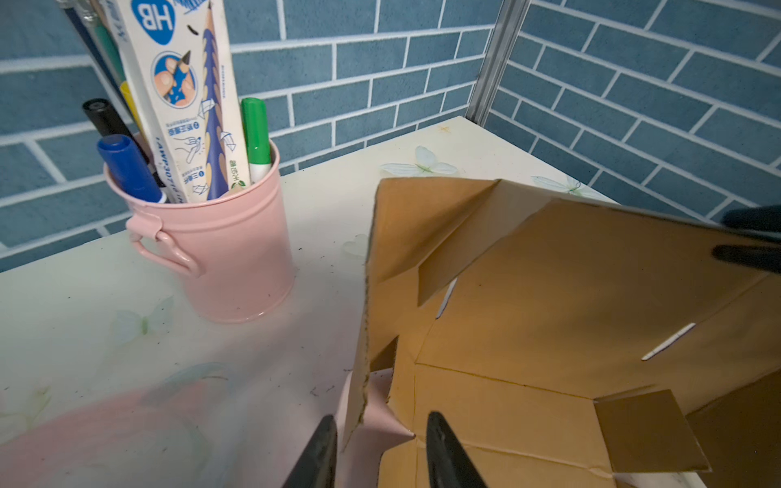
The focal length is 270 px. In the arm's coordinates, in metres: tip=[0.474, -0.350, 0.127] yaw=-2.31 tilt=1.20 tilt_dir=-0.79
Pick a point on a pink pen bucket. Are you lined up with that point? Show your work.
Pink pen bucket: pixel (223, 241)
Going straight down, the gripper lands at: (352, 476)
Offset right in the picture ≈ -0.094 m
Offset up in the picture ≈ 0.102 m
Picture right, in the arm's axes = (cos(yaw), sin(yaw)) = (cos(-2.31), sin(-2.31)) = (-0.674, -0.739)
Picture up, in the arm's axes = (-sin(yaw), cos(yaw)) = (0.739, -0.674)
Move = offset right · picture right + offset up · picture up = -0.094 · (-0.674, -0.739) + 0.102 · (0.739, -0.674) = (0.139, 0.001) m
Goal = tip + move = (0.474, -0.350) + (0.139, 0.001) = (0.613, -0.349) m
Length of the move = √(0.139² + 0.001²) = 0.139 m
Lined up (within 0.02 m)? 0.139 ≥ 0.02, so no
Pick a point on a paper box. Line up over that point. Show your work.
Paper box: pixel (584, 278)
Going straight down, the gripper lands at: (352, 476)
Offset right in the picture ≈ 0.106 m
Offset up in the picture ≈ 0.064 m
Picture right, in the arm's axes = (cos(yaw), sin(yaw)) = (cos(-2.31), sin(-2.31)) = (-0.674, -0.739)
Picture up, in the arm's axes = (-sin(yaw), cos(yaw)) = (0.739, -0.674)
Move = offset right · picture right + offset up · picture up = 0.106 · (-0.674, -0.739) + 0.064 · (0.739, -0.674) = (-0.024, -0.121) m
Goal = tip + move = (0.474, -0.350) + (-0.024, -0.121) = (0.450, -0.471) m
Length of the move = √((-0.024)² + (-0.121)²) = 0.123 m
Lined up to begin with (within 0.02 m)? 0.123 ≥ 0.02, so no
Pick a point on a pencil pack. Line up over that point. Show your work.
Pencil pack: pixel (172, 36)
Going straight down, the gripper lands at: (352, 476)
Offset right in the picture ≈ -0.110 m
Offset up in the picture ≈ 0.142 m
Picture right, in the arm's axes = (cos(yaw), sin(yaw)) = (cos(-2.31), sin(-2.31)) = (-0.674, -0.739)
Picture up, in the arm's axes = (-sin(yaw), cos(yaw)) = (0.739, -0.674)
Move = offset right · picture right + offset up · picture up = -0.110 · (-0.674, -0.739) + 0.142 · (0.739, -0.674) = (0.179, -0.014) m
Goal = tip + move = (0.474, -0.350) + (0.179, -0.014) = (0.653, -0.364) m
Length of the move = √(0.179² + (-0.014)²) = 0.180 m
Lined up to begin with (within 0.02 m)? 0.180 ≥ 0.02, so no
